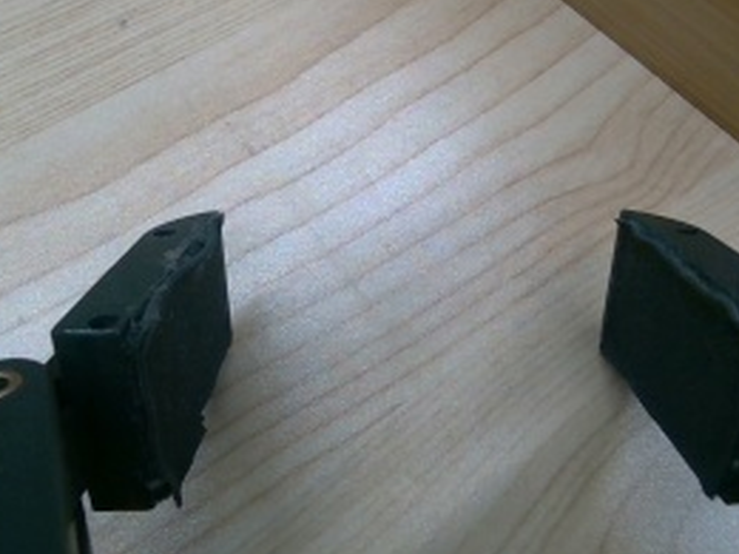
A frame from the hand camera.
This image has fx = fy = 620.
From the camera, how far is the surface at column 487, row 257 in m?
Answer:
Roughly 0.110 m.
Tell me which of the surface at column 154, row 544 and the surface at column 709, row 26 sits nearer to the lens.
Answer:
The surface at column 154, row 544.
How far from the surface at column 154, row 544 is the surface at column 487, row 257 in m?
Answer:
Roughly 0.071 m.
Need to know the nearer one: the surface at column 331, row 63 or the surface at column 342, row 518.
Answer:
The surface at column 342, row 518.
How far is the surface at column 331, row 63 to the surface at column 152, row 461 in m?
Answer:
Roughly 0.093 m.
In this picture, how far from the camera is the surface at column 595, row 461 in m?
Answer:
Roughly 0.095 m.
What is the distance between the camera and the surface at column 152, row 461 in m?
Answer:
Roughly 0.066 m.
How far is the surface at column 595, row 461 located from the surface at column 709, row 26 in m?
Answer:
Roughly 0.082 m.
